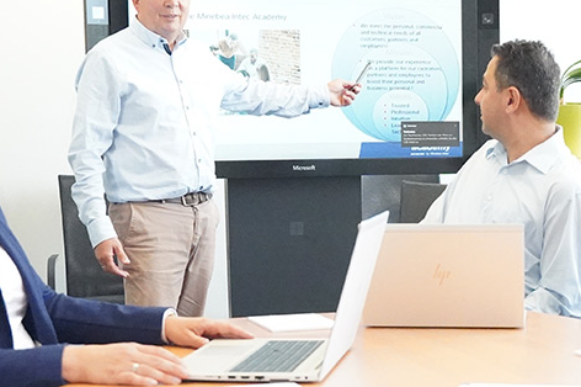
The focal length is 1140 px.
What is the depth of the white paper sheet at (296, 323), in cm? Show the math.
Edge pixels: (250, 322), (333, 319)
Real size ≈ 17.1 cm
Size in the image = √((333 − 250)² + (322 − 319)²) = 83 px
Distance = focal length × real size ÷ size in the image = 1140 × 17.1 ÷ 83 = 234.9 cm
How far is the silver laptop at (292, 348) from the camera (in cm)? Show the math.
Edge pixels: (187, 379), (387, 226)
Real size ≈ 40.6 cm
Size in the image = √((387 − 187)² + (379 − 226)²) = 252 px
Distance = focal length × real size ÷ size in the image = 1140 × 40.6 ÷ 252 = 183.7 cm
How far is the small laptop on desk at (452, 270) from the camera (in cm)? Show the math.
Edge pixels: (372, 276), (524, 278)
Real size ≈ 30.3 cm
Size in the image = √((524 − 372)² + (278 − 276)²) = 152 px
Distance = focal length × real size ÷ size in the image = 1140 × 30.3 ÷ 152 = 227.2 cm
